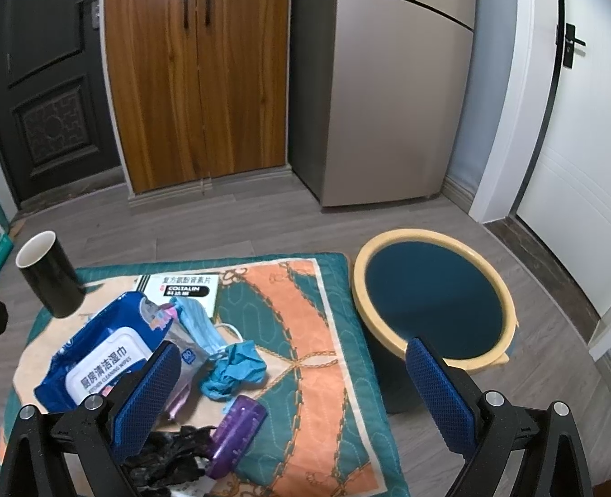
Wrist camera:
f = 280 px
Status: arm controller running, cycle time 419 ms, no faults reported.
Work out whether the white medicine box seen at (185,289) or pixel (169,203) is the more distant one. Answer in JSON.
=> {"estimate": "pixel (169,203)"}
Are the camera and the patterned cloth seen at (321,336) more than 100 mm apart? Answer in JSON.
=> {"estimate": true}
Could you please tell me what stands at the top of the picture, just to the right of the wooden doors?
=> A silver-grey refrigerator
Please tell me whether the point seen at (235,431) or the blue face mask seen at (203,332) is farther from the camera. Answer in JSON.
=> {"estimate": "blue face mask"}
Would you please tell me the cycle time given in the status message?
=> 419 ms
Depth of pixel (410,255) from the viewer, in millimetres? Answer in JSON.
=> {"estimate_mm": 460}
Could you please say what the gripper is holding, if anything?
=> The gripper is open and is not holding anything.
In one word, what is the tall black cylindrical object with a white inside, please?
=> Mug
